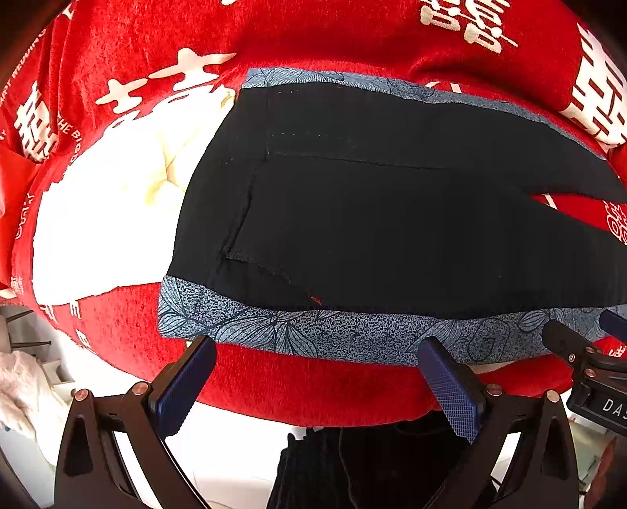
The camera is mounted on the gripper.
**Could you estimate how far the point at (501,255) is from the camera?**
18.5cm

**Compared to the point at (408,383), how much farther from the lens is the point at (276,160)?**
4.3cm

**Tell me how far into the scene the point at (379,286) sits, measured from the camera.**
18.8cm

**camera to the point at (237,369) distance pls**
18.7cm

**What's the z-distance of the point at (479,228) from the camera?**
19.3cm

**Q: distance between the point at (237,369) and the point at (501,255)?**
26.8cm

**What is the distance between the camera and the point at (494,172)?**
20.7cm

